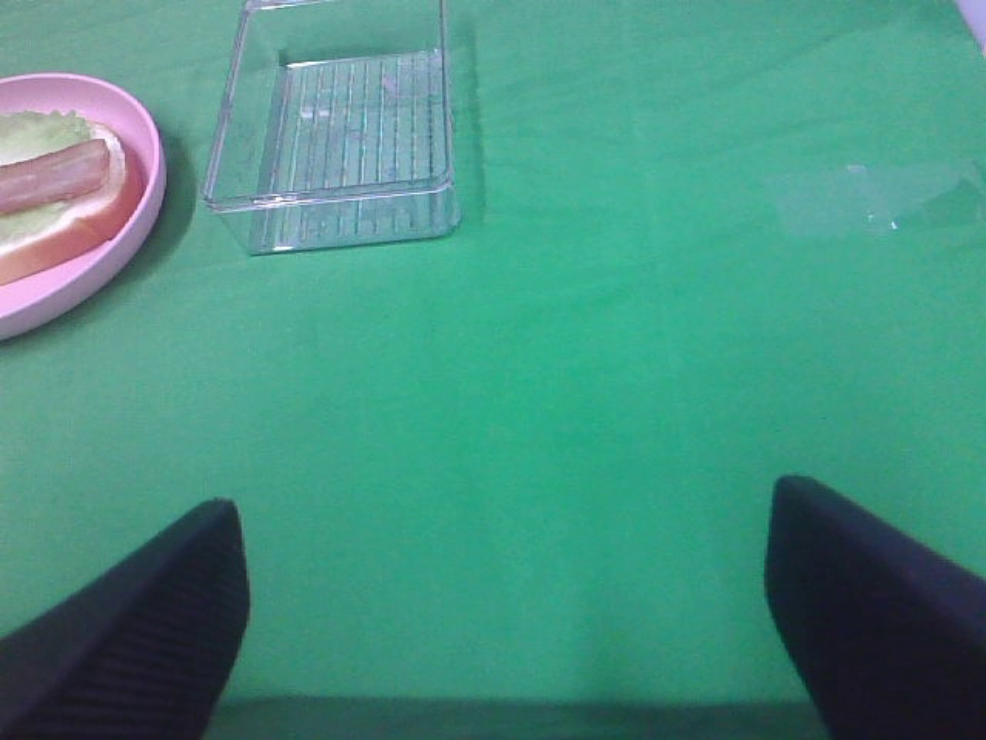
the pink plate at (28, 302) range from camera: 39.6 centimetres
